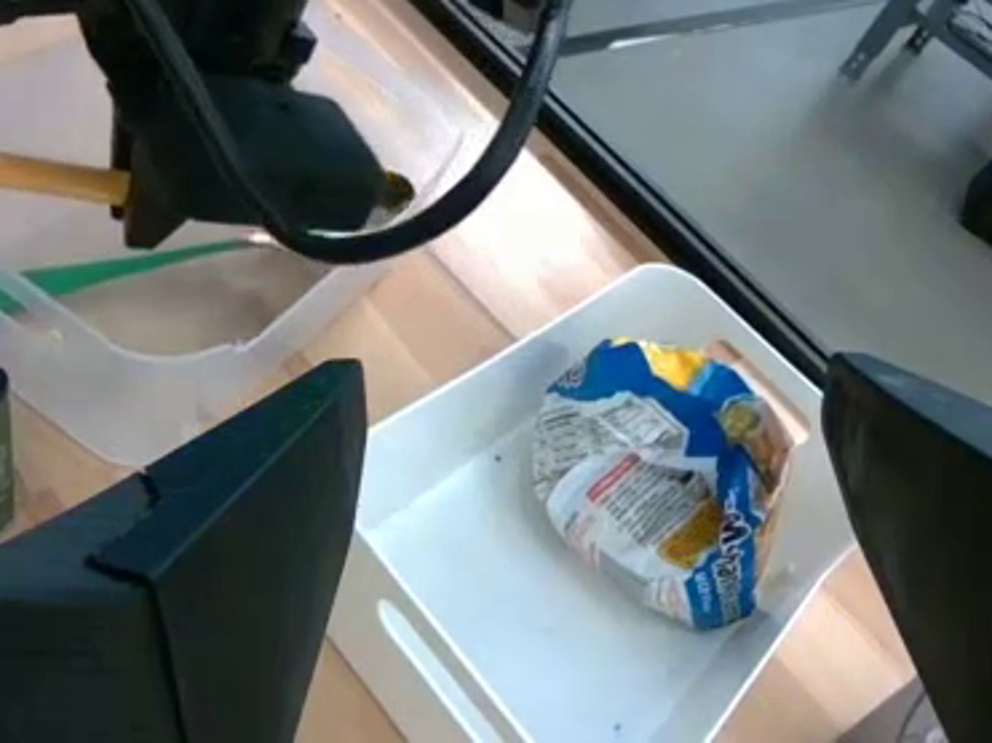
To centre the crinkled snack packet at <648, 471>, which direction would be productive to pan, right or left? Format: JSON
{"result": "right"}
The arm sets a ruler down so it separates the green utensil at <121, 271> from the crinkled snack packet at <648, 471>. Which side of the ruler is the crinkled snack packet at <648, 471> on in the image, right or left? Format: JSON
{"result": "right"}
